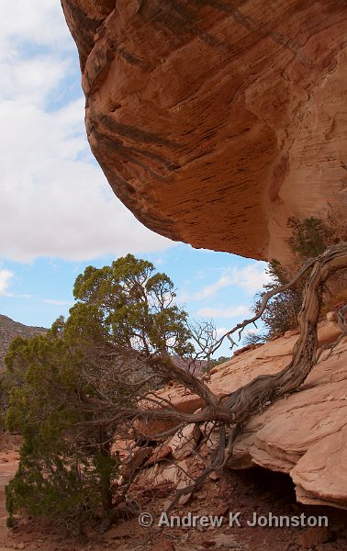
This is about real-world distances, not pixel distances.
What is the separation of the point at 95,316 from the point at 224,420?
262 cm

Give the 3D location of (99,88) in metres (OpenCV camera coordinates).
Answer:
(-1.63, -4.12, 10.82)

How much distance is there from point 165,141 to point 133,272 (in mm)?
4443

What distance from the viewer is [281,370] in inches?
338

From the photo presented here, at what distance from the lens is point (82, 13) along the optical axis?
10000mm

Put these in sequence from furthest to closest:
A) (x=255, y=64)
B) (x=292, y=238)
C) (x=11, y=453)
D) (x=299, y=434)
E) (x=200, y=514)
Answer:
(x=11, y=453) > (x=292, y=238) > (x=255, y=64) > (x=200, y=514) > (x=299, y=434)

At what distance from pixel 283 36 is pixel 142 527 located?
28.7ft

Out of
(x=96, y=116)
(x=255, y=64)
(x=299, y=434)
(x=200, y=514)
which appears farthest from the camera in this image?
(x=96, y=116)

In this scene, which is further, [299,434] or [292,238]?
[292,238]

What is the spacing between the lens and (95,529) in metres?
7.79

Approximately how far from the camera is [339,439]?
17.0ft

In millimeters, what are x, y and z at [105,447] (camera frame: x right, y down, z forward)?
(-1138, 2864, 8172)

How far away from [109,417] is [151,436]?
107 cm

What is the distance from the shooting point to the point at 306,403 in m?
6.80

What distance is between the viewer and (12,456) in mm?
17938

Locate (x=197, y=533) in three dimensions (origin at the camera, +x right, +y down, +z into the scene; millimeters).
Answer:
(345, 3654, 6969)

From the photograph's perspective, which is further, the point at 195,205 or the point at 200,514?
the point at 195,205

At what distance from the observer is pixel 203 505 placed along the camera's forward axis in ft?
25.3

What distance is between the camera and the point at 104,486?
7.81 meters

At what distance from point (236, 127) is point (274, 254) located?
5.91 metres

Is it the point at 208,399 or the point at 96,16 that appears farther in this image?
the point at 96,16

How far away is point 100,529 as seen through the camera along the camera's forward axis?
7.70 meters

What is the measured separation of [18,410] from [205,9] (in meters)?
7.47
